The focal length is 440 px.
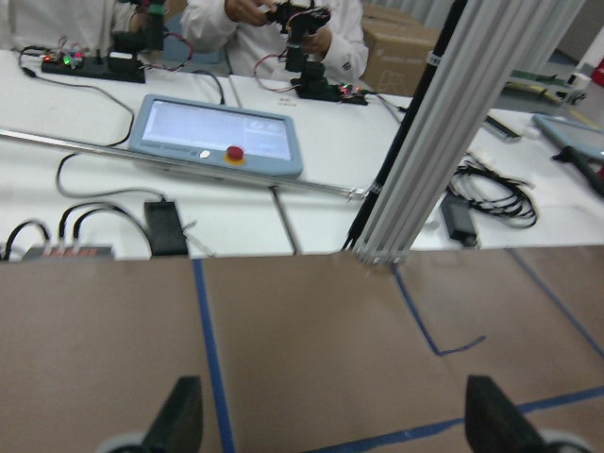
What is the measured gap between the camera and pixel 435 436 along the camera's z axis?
0.388 metres

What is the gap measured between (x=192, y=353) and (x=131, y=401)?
0.062 metres

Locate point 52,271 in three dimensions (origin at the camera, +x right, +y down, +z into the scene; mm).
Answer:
(-237, 41, 412)

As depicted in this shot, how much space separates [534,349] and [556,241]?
1.252 feet

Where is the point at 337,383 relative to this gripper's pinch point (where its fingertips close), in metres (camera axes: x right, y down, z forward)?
(0.018, 0.085, 0.241)

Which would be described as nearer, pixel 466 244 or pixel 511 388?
pixel 511 388

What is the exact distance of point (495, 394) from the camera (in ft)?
0.427

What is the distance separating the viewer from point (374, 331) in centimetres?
44.7

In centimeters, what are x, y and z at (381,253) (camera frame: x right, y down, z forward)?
(9.1, 3.0, 51.7)

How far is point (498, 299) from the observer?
516 mm

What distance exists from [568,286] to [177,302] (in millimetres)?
481

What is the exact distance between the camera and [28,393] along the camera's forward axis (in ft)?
1.115

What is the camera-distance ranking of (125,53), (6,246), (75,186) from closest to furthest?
(6,246), (75,186), (125,53)

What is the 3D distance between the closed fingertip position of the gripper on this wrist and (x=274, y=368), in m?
0.251

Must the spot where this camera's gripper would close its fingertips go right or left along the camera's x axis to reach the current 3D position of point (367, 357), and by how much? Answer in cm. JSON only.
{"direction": "right", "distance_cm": 4.9}

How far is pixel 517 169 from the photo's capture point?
906 mm

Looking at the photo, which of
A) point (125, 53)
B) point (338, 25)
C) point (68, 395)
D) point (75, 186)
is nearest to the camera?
point (68, 395)

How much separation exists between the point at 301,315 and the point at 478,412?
312 mm

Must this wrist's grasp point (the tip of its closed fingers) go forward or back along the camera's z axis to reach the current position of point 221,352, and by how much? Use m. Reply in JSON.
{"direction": "forward", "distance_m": 0.236}

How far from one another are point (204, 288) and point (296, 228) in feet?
0.686

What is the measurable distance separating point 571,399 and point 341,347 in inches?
9.68

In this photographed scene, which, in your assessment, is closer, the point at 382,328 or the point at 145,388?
the point at 145,388

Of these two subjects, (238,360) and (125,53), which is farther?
(125,53)

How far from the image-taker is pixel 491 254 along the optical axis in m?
0.568

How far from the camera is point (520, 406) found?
428 mm

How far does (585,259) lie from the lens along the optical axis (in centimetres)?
60.8

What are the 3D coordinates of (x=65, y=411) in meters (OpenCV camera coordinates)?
(-0.185, 0.142, 0.338)
